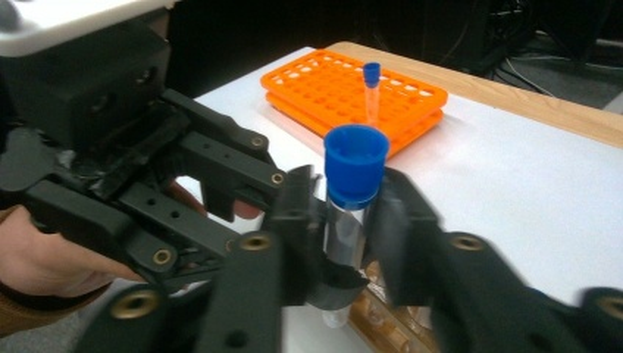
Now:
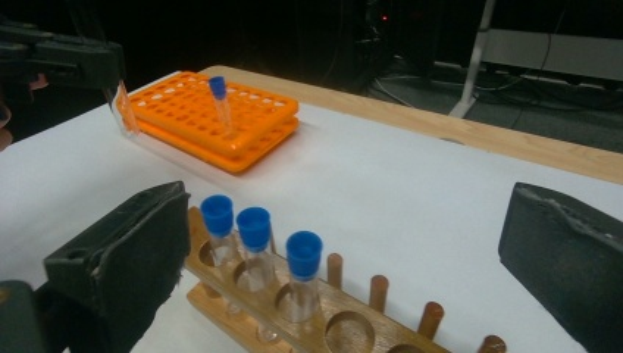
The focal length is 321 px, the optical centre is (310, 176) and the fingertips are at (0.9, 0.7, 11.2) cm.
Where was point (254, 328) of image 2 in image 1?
[398, 347]
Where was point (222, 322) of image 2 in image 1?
[364, 332]
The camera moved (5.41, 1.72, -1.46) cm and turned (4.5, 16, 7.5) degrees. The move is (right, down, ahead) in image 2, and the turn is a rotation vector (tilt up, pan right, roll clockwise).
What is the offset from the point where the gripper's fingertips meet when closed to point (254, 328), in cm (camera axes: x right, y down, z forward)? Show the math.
Match in image 1: (398, 347)
Lens distortion: small
Without the rotation = (398, 347) rotated by (-4.5, -16, -7.5) degrees = (331, 365)
Shift in x = 331 - 254 = 77 px
Pixels from centre = 331 - 310 = 21 px
Depth = (focal length * move right - pixels from centre * move ahead) / shift = (321 * 5.41 - 21 * (-1.46)) / 77 = (1736.61 - (-30.66)) / 77 = 1767.27 / 77 = 23.0 cm
Right of the camera = (x - centre x) * depth / focal length = (254 - 310) * 23.0 / 321 = -4.0 cm
Down from the camera = (y - centre y) * depth / focal length = (328 - 176) * 23.0 / 321 = 10.9 cm
Offset = (right, down, depth) - fingertips = (-4.0, 10.9, 23.0) - (0.9, 0.7, 11.2) = (-4.9, 10.2, 11.8) cm
Would the fingertips close on that exact spot? no
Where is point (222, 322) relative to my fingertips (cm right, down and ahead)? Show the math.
Match in image 1: (364, 332)
Lens distortion: small
Without the rotation = (364, 332) rotated by (-4.5, -16, -7.5) degrees = (296, 359)
Shift in x = 296 - 222 = 74 px
Pixels from centre = 296 - 310 = -14 px
Depth = (focal length * move right - pixels from centre * move ahead) / shift = (321 * 5.41 - (-14) * (-1.46)) / 74 = (1736.61 - 20.44) / 74 = 1716.17 / 74 = 23.2 cm
Right of the camera: about -6.4 cm
Down from the camera: about 10.7 cm
Offset = (right, down, depth) - fingertips = (-6.4, 10.7, 23.2) - (0.9, 0.7, 11.2) = (-7.3, 10.0, 12.0) cm
Would the fingertips close on that exact spot? no
